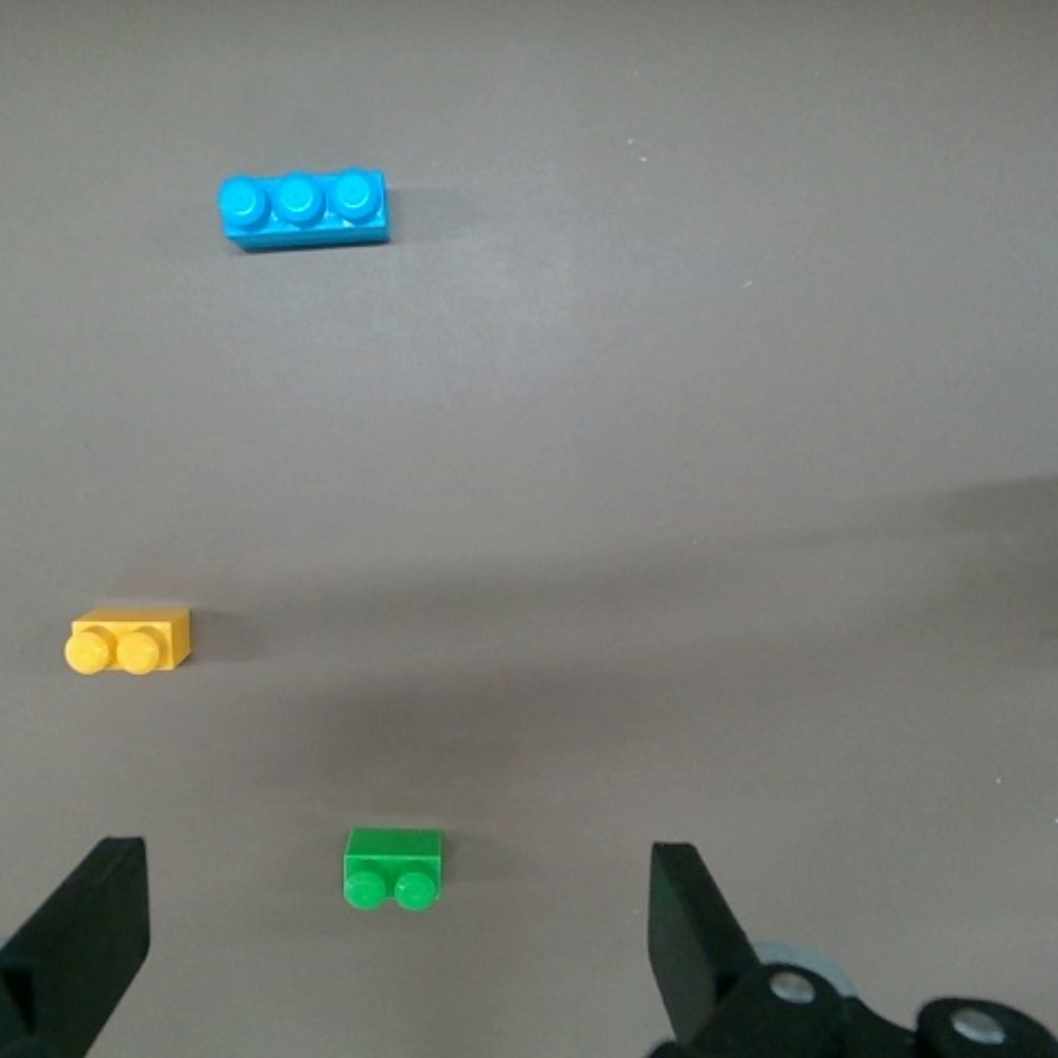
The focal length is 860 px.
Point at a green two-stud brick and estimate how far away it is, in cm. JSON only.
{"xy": [395, 867], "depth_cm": 55.3}
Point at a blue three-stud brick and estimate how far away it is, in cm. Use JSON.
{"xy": [307, 210], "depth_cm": 48.3}
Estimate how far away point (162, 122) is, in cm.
51.9
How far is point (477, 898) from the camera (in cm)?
60.4
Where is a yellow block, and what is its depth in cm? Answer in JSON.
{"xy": [131, 640], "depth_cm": 51.9}
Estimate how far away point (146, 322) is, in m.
0.54
